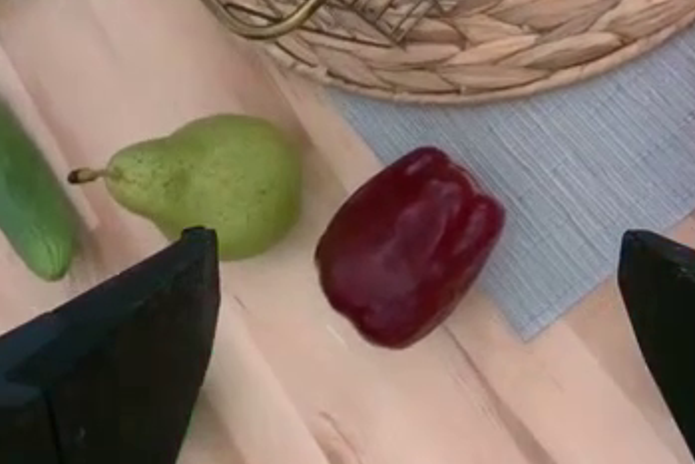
1. To protect a centred gripper from the green pear, on which side should a bumper pad go, right or left?
left
2. If I crop a thin strip at a time from the right side, which of the dark red fruit at pixel x=407, y=243 or the green pear stays in the picture longer?
the green pear
